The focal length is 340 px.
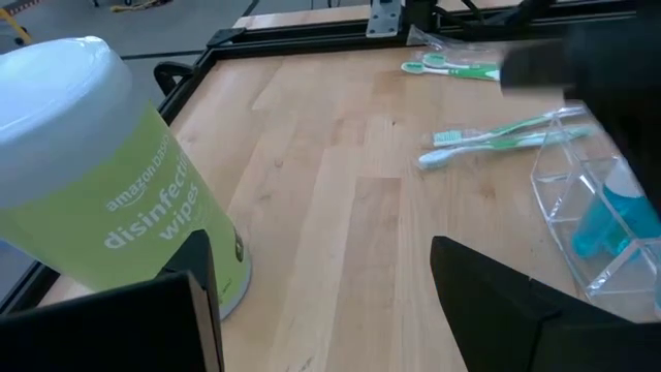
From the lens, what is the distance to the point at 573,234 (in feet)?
0.929

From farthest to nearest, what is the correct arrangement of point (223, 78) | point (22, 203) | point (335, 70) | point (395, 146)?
point (223, 78) → point (335, 70) → point (395, 146) → point (22, 203)

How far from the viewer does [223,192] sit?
390 millimetres

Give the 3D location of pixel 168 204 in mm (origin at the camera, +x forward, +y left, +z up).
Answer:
(198, 98, -9)

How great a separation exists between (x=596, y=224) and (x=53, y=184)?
335mm

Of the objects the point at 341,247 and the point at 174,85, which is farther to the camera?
the point at 174,85

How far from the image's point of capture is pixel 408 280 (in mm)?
286

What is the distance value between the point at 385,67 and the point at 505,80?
37.3cm

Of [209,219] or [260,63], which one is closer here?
[209,219]

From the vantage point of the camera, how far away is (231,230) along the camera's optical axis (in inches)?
11.18

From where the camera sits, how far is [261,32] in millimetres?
614

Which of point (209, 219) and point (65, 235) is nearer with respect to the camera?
point (65, 235)

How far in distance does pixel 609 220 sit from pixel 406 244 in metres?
0.151

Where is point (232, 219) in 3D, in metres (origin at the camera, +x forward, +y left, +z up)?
(0.362, 0.109, -0.032)

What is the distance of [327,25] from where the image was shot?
591 millimetres

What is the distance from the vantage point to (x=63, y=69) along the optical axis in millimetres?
162

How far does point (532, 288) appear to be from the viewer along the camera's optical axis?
0.220ft

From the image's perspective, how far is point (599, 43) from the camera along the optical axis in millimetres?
109

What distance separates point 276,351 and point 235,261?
79mm

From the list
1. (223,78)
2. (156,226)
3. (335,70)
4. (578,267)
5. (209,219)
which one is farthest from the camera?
(223,78)

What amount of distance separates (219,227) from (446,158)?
0.244 meters

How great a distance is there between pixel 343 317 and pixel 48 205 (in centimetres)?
21.0

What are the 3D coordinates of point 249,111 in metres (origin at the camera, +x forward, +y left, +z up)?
(0.491, 0.123, 0.115)
